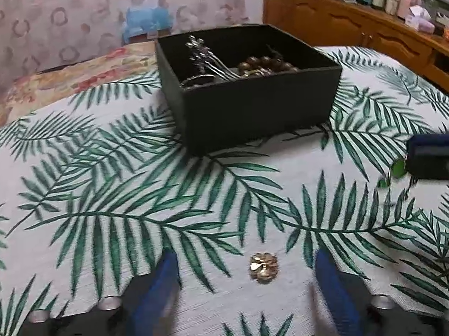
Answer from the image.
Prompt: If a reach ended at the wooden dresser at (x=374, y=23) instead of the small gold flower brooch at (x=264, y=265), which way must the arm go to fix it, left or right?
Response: Left

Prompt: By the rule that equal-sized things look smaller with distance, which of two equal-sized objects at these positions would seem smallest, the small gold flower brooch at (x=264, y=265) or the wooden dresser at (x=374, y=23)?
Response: The wooden dresser

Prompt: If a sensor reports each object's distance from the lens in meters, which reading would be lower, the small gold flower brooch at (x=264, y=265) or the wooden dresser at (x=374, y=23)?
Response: The small gold flower brooch

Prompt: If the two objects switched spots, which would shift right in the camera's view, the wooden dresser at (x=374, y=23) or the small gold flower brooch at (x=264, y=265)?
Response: The small gold flower brooch

